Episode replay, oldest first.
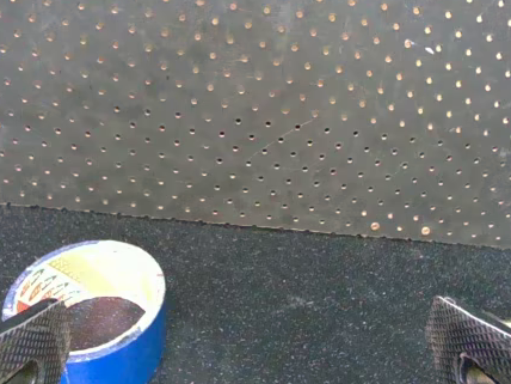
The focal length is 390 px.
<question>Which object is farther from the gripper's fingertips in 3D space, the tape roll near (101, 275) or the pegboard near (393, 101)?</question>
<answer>pegboard</answer>
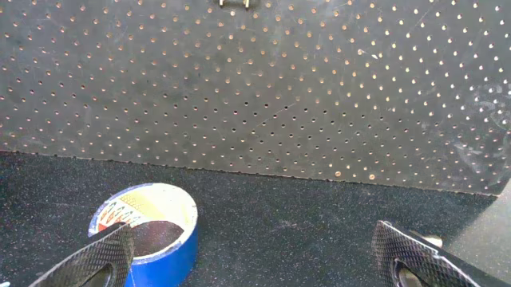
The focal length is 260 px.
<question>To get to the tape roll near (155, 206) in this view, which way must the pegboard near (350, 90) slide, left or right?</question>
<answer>left</answer>
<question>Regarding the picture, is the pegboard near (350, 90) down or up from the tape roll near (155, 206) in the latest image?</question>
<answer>up</answer>
